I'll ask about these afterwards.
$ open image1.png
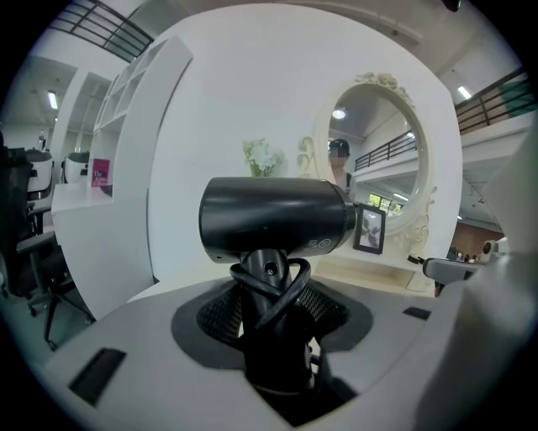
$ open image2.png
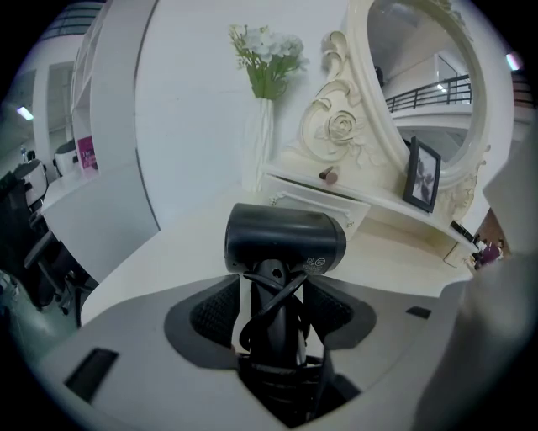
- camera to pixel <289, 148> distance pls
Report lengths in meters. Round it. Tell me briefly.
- It's 0.28 metres away.
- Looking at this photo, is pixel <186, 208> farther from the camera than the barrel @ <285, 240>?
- Yes
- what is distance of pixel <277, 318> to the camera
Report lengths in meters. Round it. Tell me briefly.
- Roughly 0.08 metres.
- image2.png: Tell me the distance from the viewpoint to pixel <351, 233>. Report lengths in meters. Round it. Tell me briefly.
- Maybe 0.19 metres.
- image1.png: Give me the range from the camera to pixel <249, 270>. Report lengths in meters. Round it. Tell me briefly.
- Depth: 0.09 metres.
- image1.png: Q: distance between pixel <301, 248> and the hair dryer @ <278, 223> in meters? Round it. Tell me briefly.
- That's roughly 0.03 metres.
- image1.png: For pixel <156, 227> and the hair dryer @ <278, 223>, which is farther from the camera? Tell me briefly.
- That would be pixel <156, 227>.
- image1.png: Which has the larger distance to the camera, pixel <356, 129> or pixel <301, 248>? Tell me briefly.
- The farther one is pixel <356, 129>.
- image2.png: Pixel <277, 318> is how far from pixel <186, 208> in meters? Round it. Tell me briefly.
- Somewhere around 0.64 metres.
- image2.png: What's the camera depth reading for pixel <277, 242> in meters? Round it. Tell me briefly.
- It's 0.11 metres away.
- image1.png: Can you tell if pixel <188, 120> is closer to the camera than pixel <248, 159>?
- No
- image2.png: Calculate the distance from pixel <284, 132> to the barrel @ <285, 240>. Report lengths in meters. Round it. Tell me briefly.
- 0.27 metres
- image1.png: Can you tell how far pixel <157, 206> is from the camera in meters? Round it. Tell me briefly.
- Around 0.65 metres.
